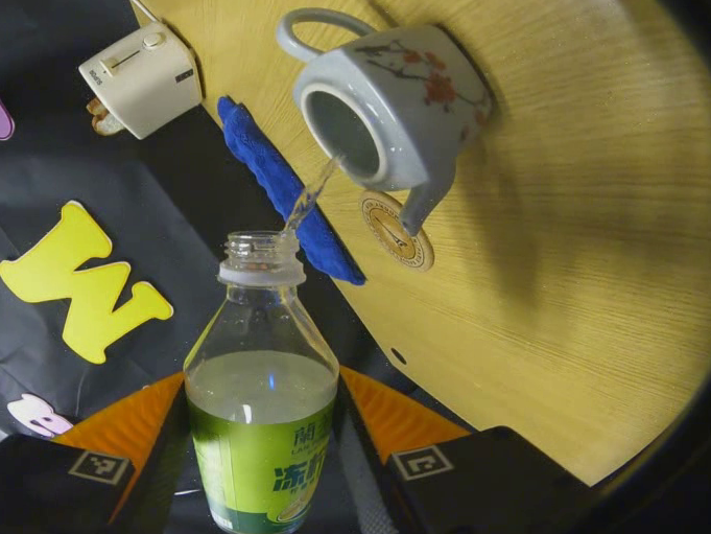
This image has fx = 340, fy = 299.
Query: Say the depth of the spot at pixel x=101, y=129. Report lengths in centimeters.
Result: About 41.8 cm from the camera.
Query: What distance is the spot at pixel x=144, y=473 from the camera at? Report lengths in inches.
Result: 2.3 in or so.
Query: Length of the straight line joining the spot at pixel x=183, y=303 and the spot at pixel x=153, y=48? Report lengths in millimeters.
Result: It's about 524 mm.
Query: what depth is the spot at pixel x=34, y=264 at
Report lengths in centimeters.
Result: Roughly 42.7 cm from the viewpoint.
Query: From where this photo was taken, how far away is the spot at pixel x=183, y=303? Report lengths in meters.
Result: The spot at pixel x=183, y=303 sits about 0.585 m away.
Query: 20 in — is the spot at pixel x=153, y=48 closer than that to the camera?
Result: Yes
